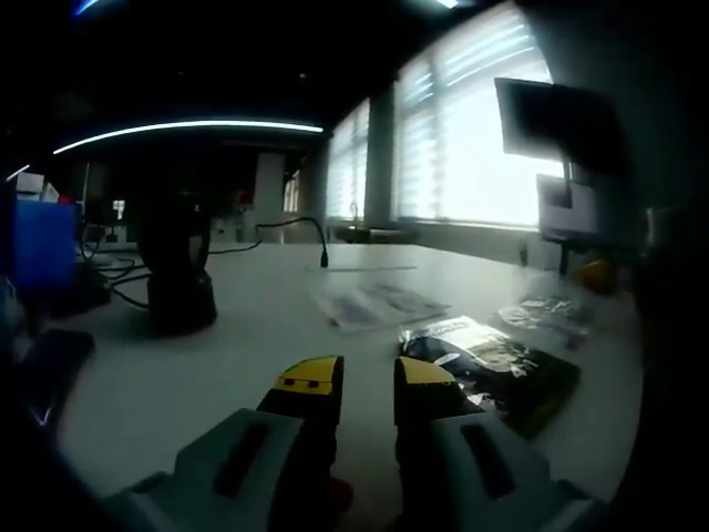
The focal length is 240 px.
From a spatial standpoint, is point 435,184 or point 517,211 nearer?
point 517,211

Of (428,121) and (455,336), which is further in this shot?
(428,121)

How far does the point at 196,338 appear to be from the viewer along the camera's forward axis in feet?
0.676

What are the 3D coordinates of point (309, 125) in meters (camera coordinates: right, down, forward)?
(-0.893, -2.317, 3.532)

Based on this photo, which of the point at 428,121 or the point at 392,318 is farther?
the point at 428,121

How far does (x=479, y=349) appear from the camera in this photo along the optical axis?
0.182 m

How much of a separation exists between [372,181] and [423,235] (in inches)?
45.18

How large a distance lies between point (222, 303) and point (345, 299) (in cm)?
21.1

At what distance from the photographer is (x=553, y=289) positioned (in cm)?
42.7

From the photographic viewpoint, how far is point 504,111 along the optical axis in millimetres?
673

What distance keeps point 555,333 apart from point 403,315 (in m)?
0.223

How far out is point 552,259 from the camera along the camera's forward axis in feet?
2.951

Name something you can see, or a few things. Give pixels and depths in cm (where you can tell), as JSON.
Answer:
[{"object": "stand", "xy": [177, 282], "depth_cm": 19.2}, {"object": "blue box", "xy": [44, 238]}, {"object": "clear printed packet", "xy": [377, 302]}, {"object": "dark green packet", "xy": [499, 371], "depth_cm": 14.5}]

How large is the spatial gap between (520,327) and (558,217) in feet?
2.532

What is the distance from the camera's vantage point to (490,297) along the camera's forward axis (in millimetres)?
400

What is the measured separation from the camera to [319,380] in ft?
0.290

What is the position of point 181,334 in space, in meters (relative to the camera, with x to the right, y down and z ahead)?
(-0.211, 0.087, 0.205)

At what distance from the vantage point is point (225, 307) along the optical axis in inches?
12.55
